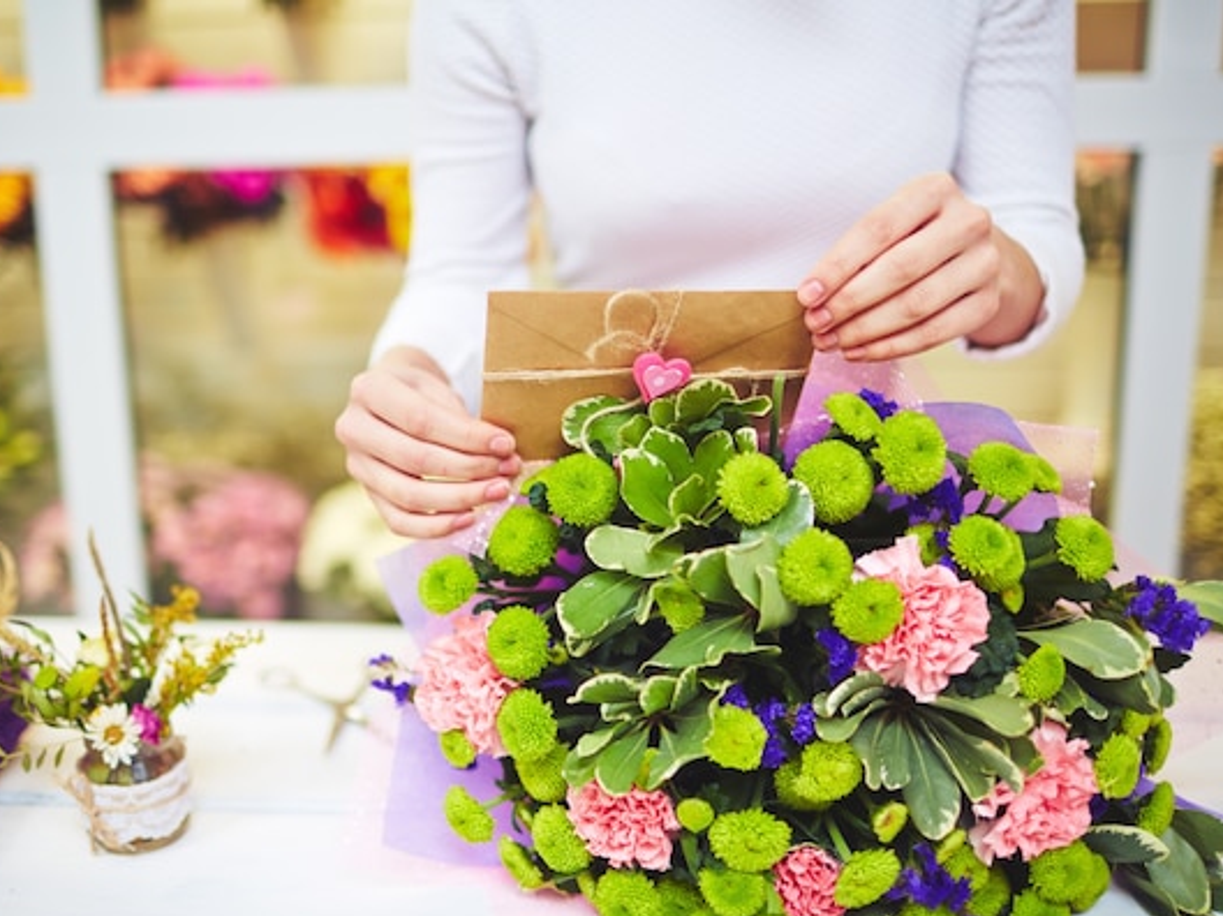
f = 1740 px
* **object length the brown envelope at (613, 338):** 18.7 centimetres
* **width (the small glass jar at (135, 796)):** 7.1 centimetres
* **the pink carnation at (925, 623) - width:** 7.2 centimetres
